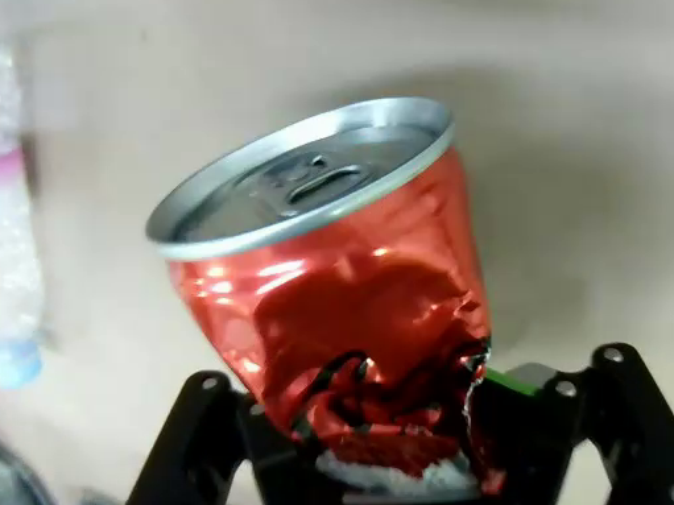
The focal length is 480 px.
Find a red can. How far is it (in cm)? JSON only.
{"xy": [319, 253], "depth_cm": 8.8}
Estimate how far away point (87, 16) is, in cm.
15.9
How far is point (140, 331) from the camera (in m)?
0.202
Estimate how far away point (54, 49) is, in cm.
16.7
